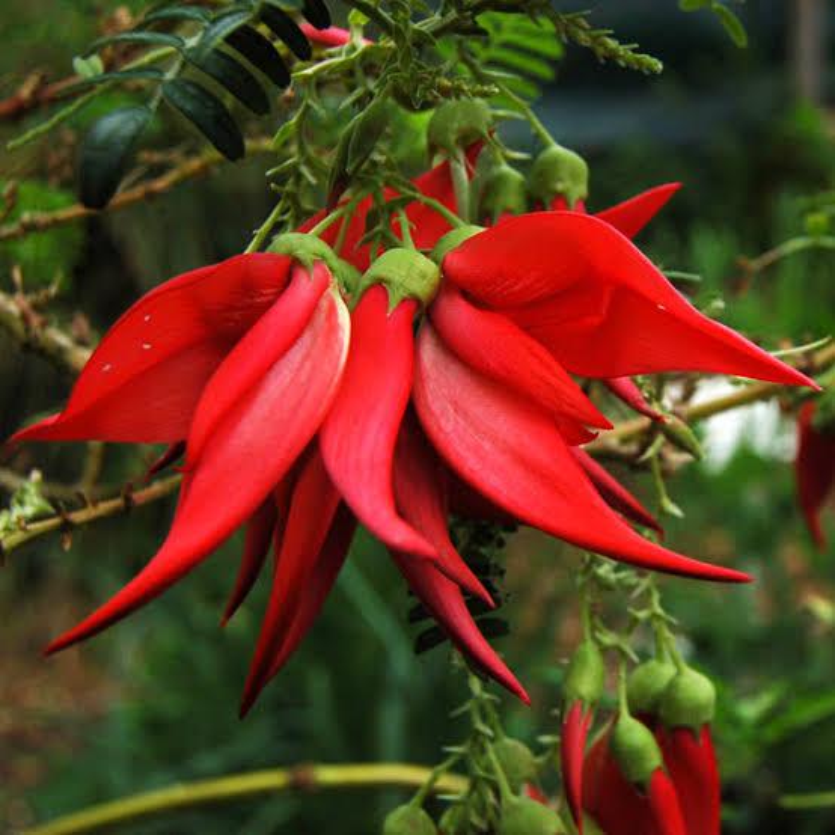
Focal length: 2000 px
From where the picture was taken, the clianthus puniceus flower seen at (389,406) is about 24.9 cm away.
Seen from the camera, the point at (547,379) lies at a depth of 25.6 cm.
The point at (657,300) has a depth from the camera of 25.7 cm.
The camera depth at the green calyx seen at (312,255) is 27.0 cm.
The camera is separated from the point at (324,380) by 25.3 cm.
The distance from the camera to the point at (460,630) is 24.9 cm.
